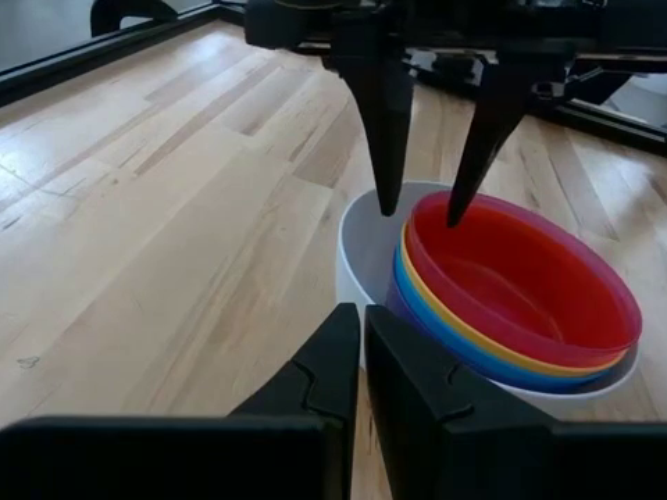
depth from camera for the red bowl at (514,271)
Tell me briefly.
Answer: Maybe 0.276 m.
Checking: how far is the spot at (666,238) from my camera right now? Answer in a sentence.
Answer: The camera is 0.464 m from the spot at (666,238).
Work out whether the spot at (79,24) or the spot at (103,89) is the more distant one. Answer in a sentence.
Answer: The spot at (79,24), it's more distant.
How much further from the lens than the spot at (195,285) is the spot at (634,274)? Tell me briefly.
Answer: 0.132 m farther.
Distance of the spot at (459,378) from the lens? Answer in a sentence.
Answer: That's 0.068 m.
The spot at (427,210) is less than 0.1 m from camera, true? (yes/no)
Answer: No.
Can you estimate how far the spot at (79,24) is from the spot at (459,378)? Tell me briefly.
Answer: Close to 0.659 m.
